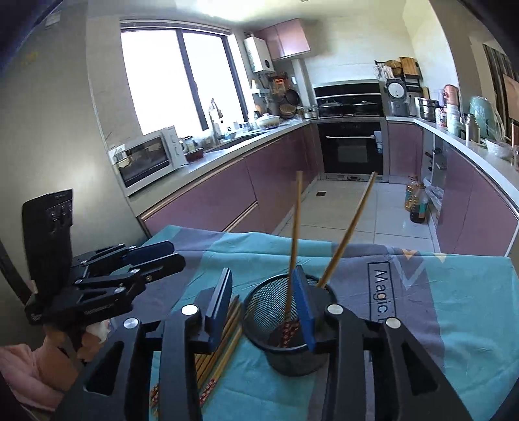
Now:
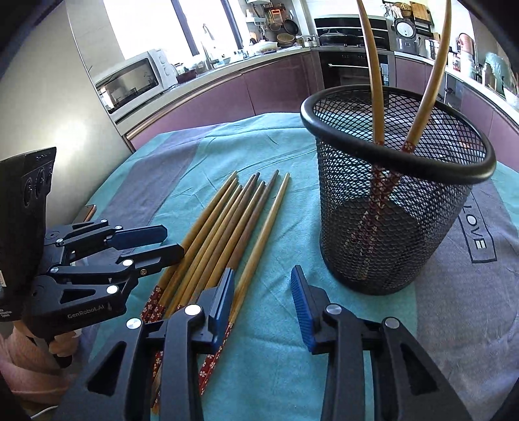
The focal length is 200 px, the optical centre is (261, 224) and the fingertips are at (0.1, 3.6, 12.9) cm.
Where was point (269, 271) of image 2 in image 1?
[238, 358]
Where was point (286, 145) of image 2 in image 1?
[260, 271]
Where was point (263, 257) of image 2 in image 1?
[236, 350]
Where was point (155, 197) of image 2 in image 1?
[170, 296]
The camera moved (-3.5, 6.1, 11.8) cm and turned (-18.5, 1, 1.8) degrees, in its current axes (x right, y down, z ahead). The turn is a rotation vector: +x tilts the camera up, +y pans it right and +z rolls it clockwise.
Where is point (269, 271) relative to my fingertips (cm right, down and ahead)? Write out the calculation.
Same point in image 1: (238, 358)
Lens distortion: too large to triangulate
Estimated depth ≈ 12.6 cm
Right of the camera = (x − centre x) × depth / focal length = (269 − 261) × 12.6 / 200 = 0.5 cm
Down from the camera = (y − centre y) × depth / focal length = (271 − 224) × 12.6 / 200 = 3.0 cm
Offset = (right, down, depth) − fingertips = (0.5, 3.0, 12.6) − (0.1, 3.6, 12.9) = (0.4, -0.6, -0.3) cm
Between the fingers? yes
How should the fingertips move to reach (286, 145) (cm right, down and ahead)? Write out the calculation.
Same point in image 1: (260, 271)
Lens distortion: too large to triangulate
Estimated depth ≈ 21.0 cm
Right of the camera ≈ 2.9 cm
Down from the camera ≈ -8.9 cm
Offset = (right, down, depth) − fingertips = (2.9, -8.9, 21.0) − (0.1, 3.6, 12.9) = (2.8, -12.5, 8.1) cm
Between the fingers? no
